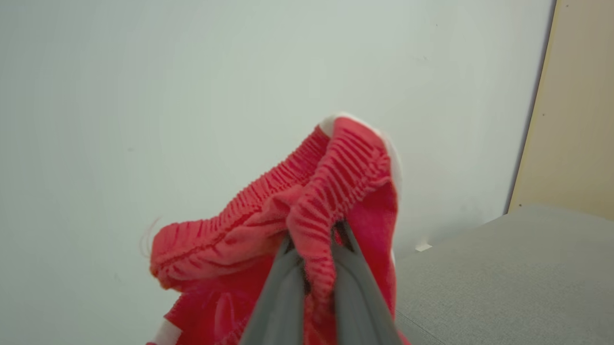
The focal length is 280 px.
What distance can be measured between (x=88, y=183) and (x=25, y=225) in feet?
0.351

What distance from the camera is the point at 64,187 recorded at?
43.8 cm

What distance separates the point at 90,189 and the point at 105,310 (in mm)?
237

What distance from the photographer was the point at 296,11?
1.990 feet

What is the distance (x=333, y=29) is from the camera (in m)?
0.668

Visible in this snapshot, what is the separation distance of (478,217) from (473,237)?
0.721 m

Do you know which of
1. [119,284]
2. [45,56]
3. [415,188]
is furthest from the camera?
[415,188]

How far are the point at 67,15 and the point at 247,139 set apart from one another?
34.0cm

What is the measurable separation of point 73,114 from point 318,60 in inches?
19.16

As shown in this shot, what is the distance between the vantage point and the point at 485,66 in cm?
108.5

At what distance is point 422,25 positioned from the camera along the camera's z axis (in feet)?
2.750

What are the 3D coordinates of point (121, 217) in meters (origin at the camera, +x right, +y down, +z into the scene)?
(-0.332, 0.081, 0.492)

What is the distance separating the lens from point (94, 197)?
1.522 feet

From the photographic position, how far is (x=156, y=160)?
0.510m

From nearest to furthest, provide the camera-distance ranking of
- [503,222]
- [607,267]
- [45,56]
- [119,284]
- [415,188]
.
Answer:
[45,56] → [119,284] → [607,267] → [503,222] → [415,188]

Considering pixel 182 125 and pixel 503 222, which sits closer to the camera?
pixel 182 125

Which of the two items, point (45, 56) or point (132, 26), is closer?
point (45, 56)

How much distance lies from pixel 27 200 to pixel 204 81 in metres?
0.340

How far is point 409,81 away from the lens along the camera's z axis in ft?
2.814

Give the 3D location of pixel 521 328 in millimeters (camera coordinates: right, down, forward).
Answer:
(362, 264, 435)

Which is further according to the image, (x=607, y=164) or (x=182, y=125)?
(x=607, y=164)

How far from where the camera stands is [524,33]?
4.063 feet

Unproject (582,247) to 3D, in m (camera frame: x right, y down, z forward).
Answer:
(0.711, 0.192, 0.665)
